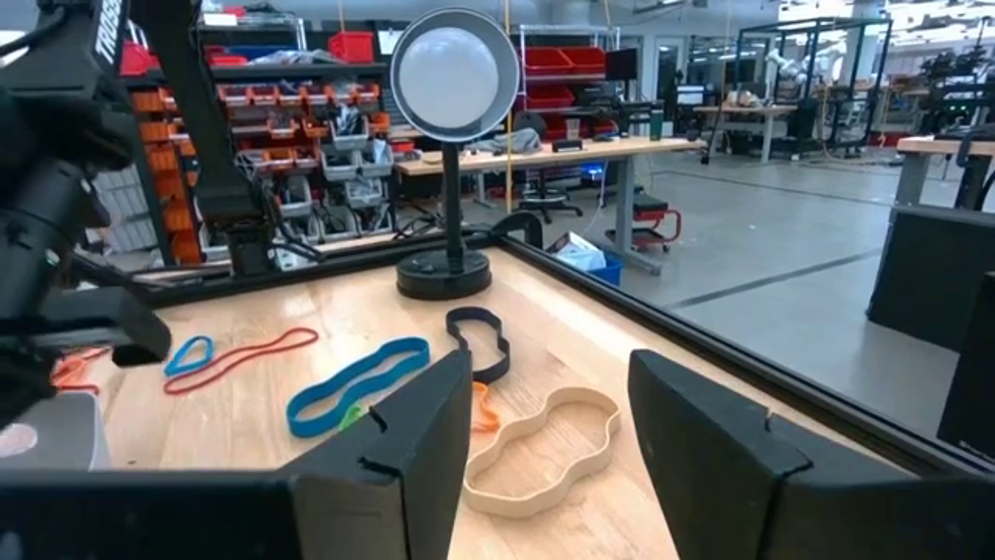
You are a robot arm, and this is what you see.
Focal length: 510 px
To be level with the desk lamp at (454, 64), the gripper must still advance 41.9 centimeters.
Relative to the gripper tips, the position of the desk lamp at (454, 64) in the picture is higher.
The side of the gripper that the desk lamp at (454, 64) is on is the left.
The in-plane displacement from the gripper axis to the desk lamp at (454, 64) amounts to 5.4 centimeters to the left and 8.0 centimeters up.
